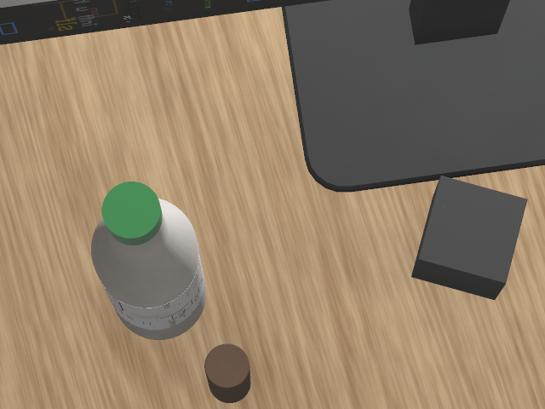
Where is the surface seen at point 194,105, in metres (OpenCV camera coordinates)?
(-0.051, -0.065, 1.148)

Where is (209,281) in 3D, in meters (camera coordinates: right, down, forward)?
(-0.041, 0.049, 1.120)

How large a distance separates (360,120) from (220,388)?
0.21m

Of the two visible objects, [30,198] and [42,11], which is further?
[30,198]

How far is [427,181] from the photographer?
1.13 metres

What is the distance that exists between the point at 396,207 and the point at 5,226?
0.25 meters

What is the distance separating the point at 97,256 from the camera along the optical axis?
972mm

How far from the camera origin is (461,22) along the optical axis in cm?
111.7

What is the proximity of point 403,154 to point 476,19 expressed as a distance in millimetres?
98

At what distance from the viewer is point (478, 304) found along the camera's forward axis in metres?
1.12

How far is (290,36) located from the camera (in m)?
1.15

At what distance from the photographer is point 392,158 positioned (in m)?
1.13

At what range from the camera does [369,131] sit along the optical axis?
113.3 cm

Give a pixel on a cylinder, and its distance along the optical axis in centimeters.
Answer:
(228, 372), 103.6 centimeters

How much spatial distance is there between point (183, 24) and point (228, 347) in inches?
9.47

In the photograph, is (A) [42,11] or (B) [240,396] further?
(B) [240,396]

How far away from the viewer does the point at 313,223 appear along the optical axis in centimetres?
112.9

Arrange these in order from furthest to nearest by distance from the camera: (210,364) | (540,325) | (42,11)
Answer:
(540,325) > (210,364) > (42,11)
